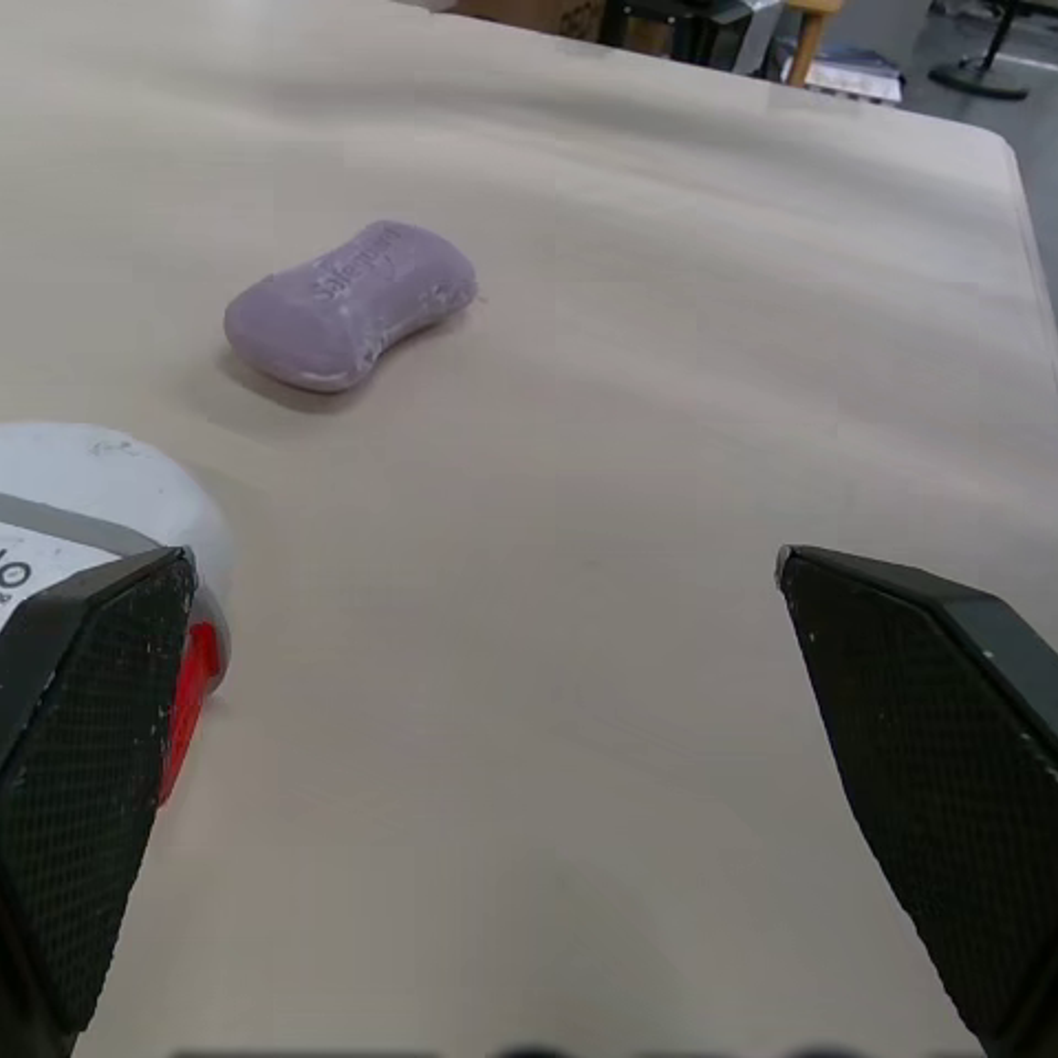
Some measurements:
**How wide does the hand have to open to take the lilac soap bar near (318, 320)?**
roughly 3.5 cm

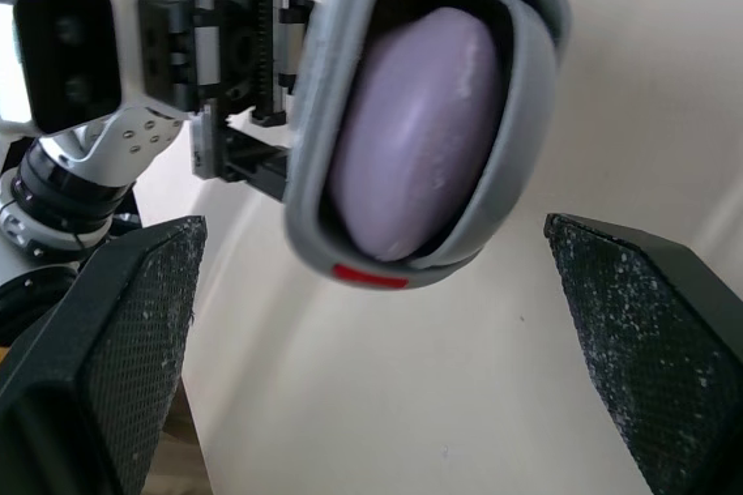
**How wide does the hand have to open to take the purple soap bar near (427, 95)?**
roughly 2.3 cm

